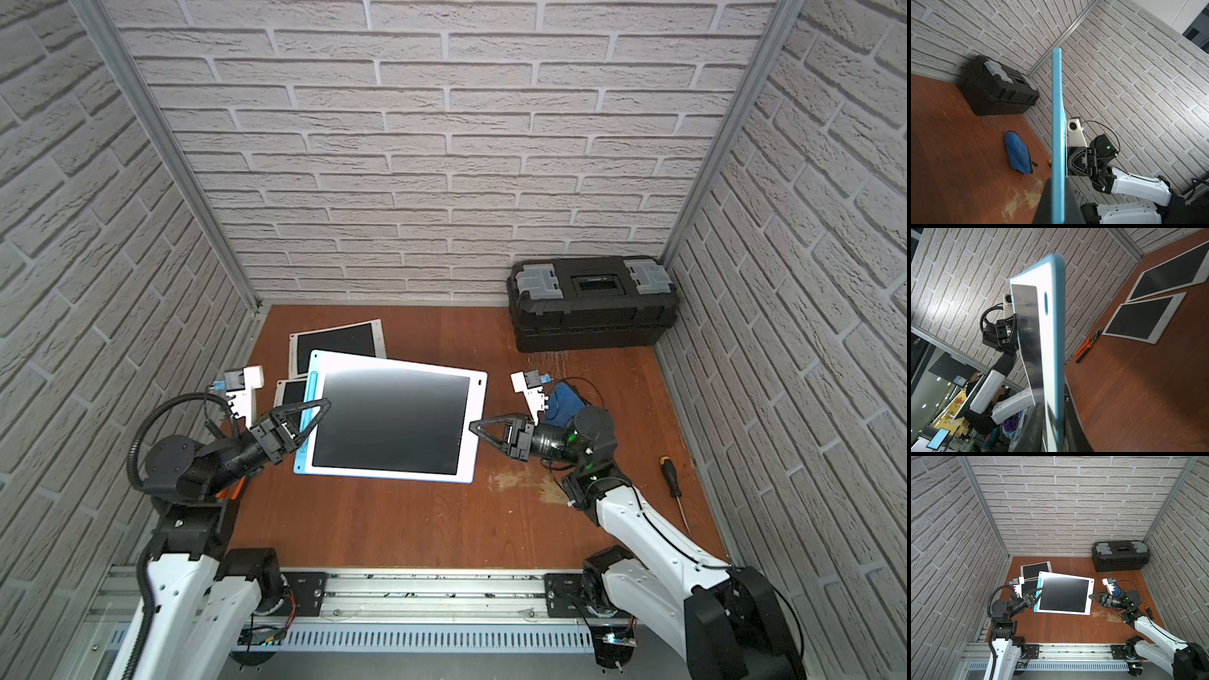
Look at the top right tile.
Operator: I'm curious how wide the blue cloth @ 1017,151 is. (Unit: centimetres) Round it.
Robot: 9 cm.
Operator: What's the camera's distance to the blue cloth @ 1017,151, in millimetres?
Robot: 556 mm.
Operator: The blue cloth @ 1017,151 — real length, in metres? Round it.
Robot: 0.18 m.
